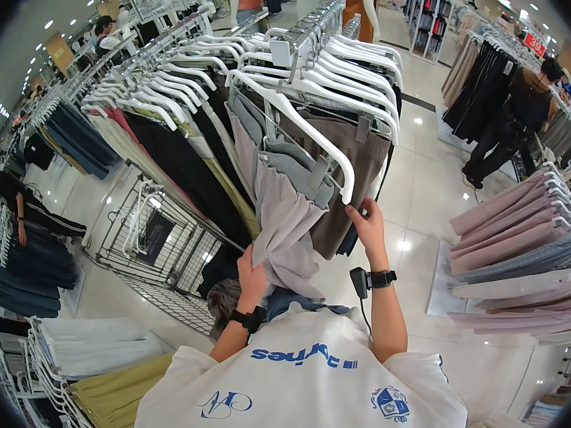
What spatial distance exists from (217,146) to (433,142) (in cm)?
192.7

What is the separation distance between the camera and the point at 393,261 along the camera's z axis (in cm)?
139.8

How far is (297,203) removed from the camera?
358mm

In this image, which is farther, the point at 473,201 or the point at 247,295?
the point at 473,201

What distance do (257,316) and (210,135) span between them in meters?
0.471

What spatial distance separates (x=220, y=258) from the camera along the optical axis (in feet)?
3.321

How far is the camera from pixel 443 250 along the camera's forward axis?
1287 millimetres

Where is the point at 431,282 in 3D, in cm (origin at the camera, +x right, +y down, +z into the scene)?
(104.2, 49.2, 126.2)

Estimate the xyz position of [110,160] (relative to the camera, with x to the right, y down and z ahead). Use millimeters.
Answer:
(-1715, -519, 1592)

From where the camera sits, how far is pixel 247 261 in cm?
47.0

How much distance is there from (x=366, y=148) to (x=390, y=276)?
0.265 m

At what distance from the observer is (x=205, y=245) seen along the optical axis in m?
1.129

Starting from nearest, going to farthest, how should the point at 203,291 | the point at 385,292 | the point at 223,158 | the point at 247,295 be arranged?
the point at 385,292 → the point at 247,295 → the point at 223,158 → the point at 203,291

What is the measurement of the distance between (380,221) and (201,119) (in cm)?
48.8

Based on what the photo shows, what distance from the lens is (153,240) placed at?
93.6 centimetres

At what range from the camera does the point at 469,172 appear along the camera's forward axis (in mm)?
1346

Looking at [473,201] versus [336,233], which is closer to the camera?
[336,233]

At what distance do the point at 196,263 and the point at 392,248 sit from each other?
1290 mm

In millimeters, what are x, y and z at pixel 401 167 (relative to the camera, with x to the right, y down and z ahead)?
(932, -372, 1572)

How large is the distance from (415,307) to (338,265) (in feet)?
2.388

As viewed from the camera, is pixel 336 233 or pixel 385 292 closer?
pixel 385 292

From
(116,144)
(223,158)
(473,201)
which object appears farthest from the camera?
(473,201)

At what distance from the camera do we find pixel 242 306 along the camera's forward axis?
45.8cm
